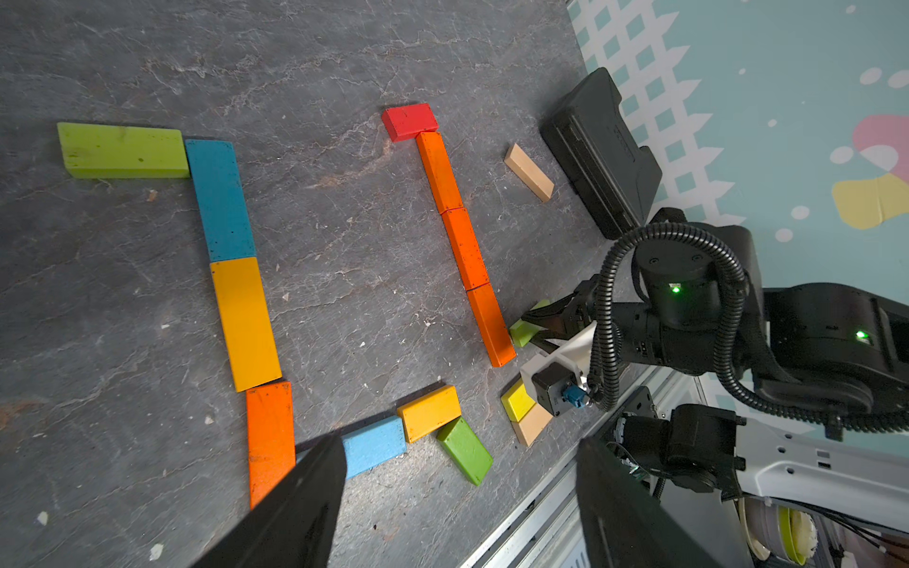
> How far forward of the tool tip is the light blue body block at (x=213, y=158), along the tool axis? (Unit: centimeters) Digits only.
19.3
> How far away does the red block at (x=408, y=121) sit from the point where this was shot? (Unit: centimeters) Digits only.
35.6
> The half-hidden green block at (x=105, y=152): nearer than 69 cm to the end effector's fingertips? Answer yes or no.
yes
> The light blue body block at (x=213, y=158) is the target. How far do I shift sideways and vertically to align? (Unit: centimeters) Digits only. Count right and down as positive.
-18.8, -5.3
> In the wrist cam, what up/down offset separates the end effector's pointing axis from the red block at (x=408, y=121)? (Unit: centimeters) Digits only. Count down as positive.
-7.2
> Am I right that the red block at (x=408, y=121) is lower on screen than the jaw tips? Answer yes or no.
no
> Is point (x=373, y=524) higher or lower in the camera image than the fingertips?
lower
